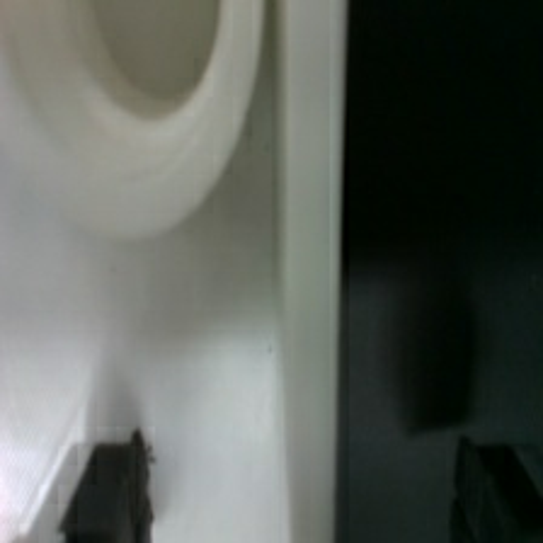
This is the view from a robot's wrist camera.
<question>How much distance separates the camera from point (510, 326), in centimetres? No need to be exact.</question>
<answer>Roughly 9cm.</answer>
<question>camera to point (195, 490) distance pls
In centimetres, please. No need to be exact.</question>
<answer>Roughly 9cm.</answer>
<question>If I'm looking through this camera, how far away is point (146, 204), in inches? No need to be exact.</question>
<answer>Roughly 3in.</answer>
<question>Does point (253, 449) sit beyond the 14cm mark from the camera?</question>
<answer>No.</answer>
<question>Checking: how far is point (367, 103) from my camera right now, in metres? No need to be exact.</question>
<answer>Roughly 0.07m.</answer>
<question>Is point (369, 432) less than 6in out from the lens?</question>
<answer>Yes.</answer>
